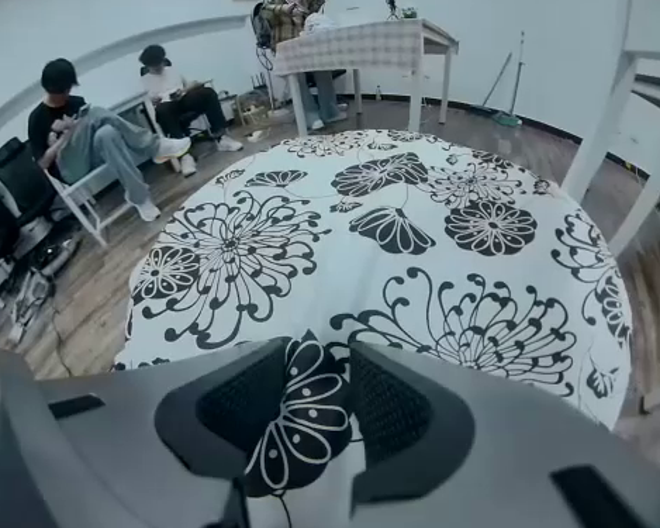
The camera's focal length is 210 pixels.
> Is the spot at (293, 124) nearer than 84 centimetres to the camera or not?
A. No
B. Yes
A
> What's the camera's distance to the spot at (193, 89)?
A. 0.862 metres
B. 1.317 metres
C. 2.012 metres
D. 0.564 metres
B
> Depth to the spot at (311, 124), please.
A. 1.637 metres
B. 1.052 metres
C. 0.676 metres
A
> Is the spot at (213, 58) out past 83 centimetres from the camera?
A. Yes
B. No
A
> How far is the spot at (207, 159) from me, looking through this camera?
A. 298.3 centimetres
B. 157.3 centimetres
B
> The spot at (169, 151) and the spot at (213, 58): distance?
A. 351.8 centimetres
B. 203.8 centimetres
B
